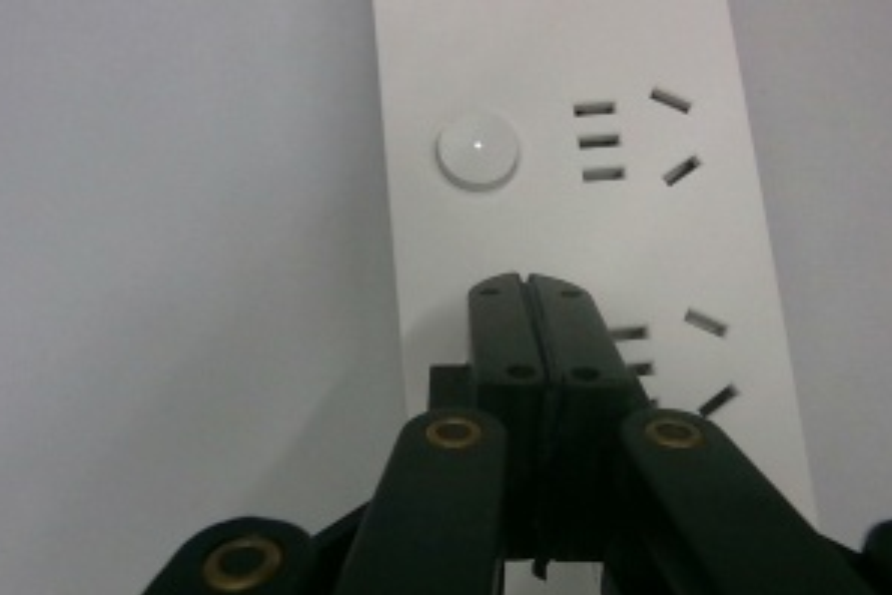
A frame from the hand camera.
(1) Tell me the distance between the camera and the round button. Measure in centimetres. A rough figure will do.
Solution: 12
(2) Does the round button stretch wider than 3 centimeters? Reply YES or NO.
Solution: NO.
